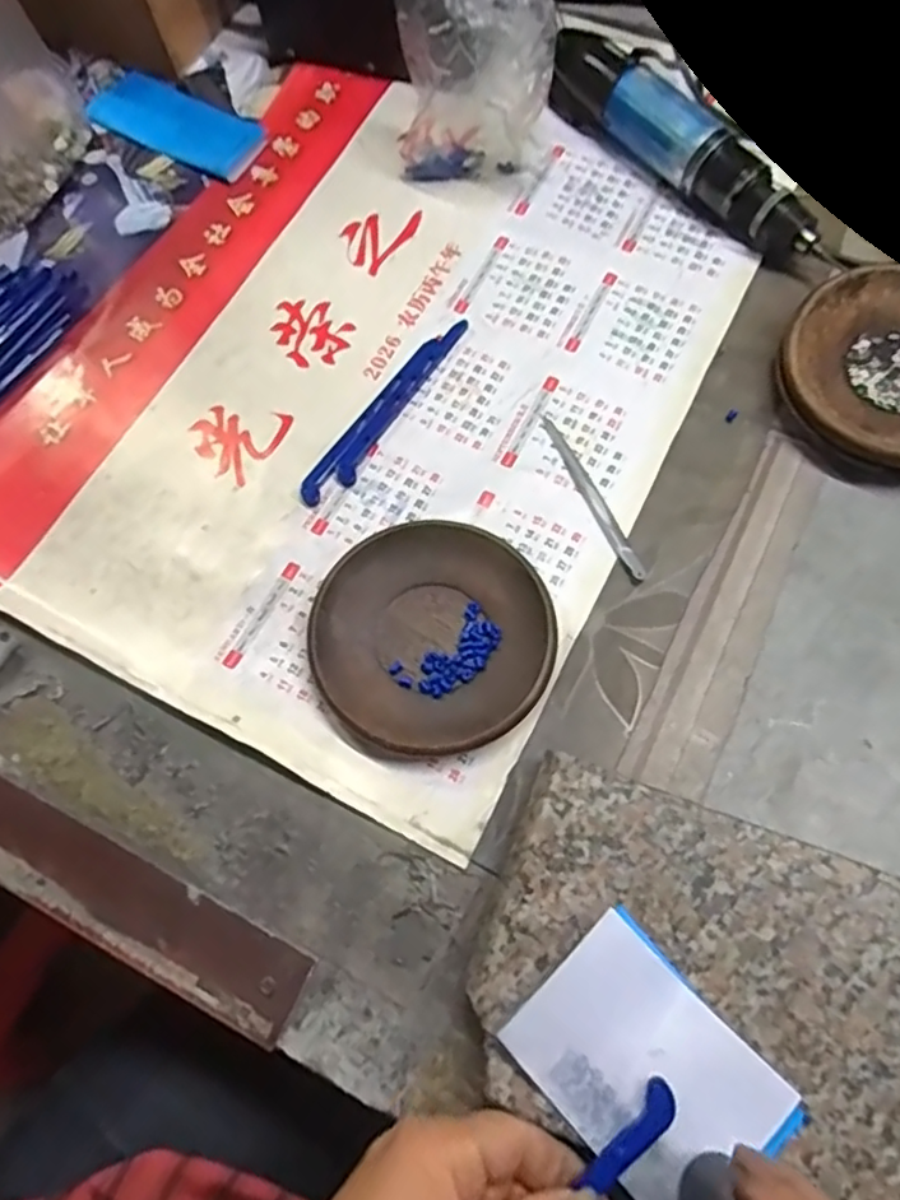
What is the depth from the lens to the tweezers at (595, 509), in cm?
38.8
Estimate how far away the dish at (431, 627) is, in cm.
35.7
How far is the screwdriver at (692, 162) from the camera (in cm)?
44.5
